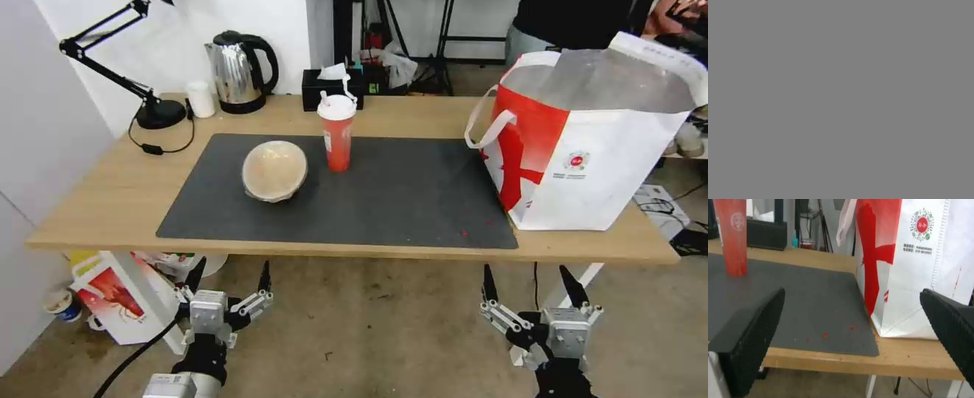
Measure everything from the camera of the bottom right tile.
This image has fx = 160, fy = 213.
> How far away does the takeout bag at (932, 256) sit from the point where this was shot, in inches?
12.6 inches
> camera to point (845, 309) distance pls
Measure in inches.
17.6 inches
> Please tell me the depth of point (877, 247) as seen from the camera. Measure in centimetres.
34.9 centimetres
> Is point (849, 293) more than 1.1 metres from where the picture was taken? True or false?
false
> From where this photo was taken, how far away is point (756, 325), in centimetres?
8.3 centimetres
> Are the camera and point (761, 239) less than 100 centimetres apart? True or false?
true
